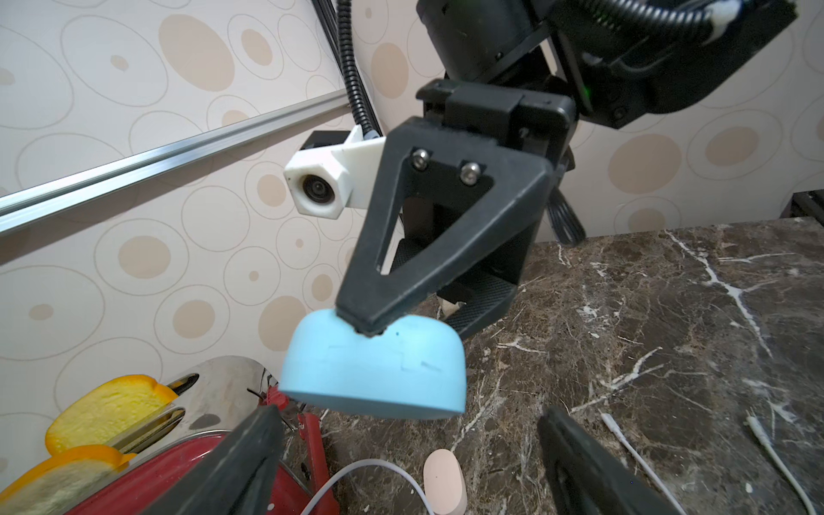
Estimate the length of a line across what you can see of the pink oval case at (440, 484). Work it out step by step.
True span: about 4.3 cm
Edge pixels: (423, 488), (463, 479)
Span in pixels = sqrt((463 - 423)^2 + (488 - 479)^2) = 41 px
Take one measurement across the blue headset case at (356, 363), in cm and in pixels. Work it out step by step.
True span: about 5.5 cm
Edge pixels: (284, 358), (465, 371)
Span in pixels = sqrt((465 - 284)^2 + (371 - 358)^2) = 181 px
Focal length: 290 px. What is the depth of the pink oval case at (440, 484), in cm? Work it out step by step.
Depth = focal length * true span / span in pixels = 290 * 4.3 / 41 = 30.4 cm
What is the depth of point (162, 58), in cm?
43.8
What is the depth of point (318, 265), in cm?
65.9
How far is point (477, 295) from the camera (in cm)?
14.2
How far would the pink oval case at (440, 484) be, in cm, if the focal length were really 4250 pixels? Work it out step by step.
Depth = focal length * true span / span in pixels = 4250 * 4.3 / 41 = 445.7 cm
